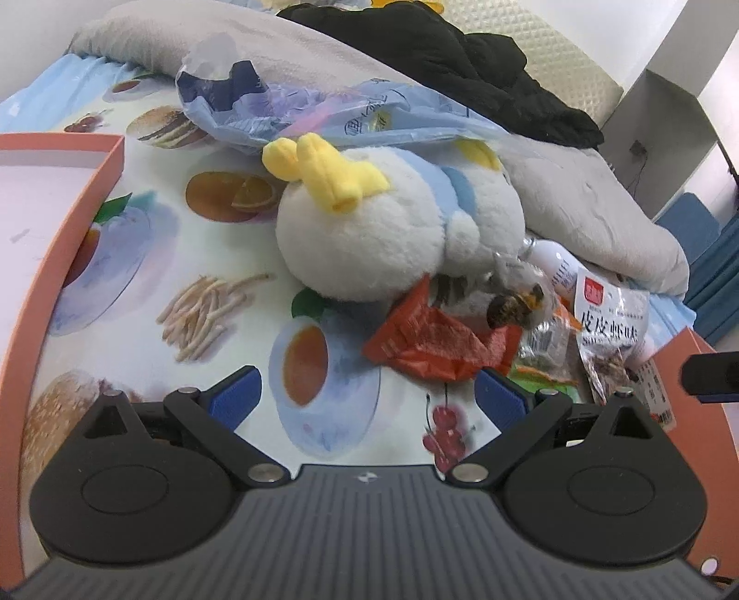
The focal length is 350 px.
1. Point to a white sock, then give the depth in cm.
Not in the image.
